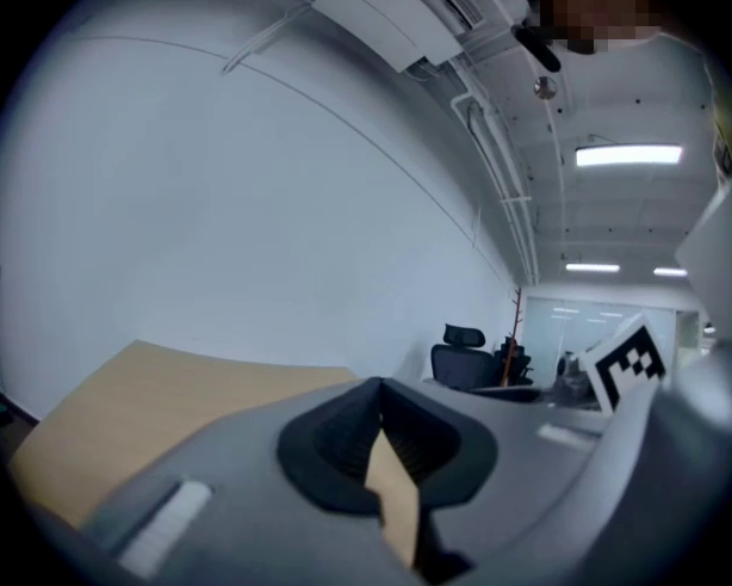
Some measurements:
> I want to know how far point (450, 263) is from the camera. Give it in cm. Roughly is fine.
Around 158 cm
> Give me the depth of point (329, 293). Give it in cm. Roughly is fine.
Around 88 cm
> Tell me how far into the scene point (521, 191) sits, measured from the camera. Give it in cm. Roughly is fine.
Around 147 cm
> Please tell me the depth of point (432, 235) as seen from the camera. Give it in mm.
Around 1389 mm
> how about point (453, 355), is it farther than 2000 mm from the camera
No
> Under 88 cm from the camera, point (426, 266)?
No
